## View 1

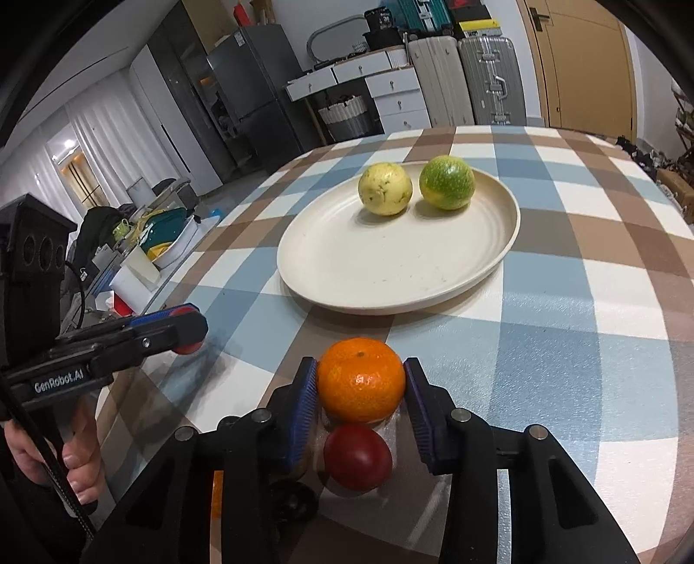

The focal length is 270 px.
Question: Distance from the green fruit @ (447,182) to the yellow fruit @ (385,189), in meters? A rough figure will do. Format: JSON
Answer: {"value_m": 0.05}

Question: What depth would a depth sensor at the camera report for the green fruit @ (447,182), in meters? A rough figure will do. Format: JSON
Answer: {"value_m": 0.19}

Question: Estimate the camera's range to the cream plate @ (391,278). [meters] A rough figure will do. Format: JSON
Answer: {"value_m": 0.19}

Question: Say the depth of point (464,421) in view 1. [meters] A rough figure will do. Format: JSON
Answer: {"value_m": 0.07}

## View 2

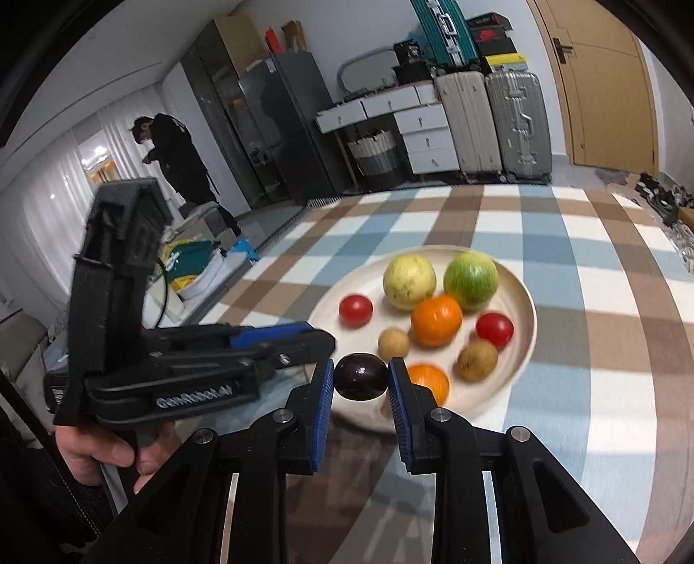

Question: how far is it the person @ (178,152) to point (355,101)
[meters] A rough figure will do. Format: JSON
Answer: {"value_m": 1.48}

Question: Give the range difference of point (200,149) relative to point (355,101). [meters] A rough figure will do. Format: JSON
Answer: {"value_m": 1.01}

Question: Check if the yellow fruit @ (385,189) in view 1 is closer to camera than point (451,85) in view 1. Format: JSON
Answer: {"value": true}

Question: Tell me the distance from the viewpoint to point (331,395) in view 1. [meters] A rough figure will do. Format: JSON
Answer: {"value_m": 0.10}

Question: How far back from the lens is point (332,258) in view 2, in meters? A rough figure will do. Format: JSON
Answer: {"value_m": 0.40}

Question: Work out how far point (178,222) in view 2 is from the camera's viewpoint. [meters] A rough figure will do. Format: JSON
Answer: {"value_m": 1.36}

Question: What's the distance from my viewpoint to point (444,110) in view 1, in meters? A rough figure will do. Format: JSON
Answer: {"value_m": 1.48}

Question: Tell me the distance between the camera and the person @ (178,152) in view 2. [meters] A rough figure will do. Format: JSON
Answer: {"value_m": 1.56}

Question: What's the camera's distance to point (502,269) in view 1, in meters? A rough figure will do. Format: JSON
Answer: {"value_m": 0.17}

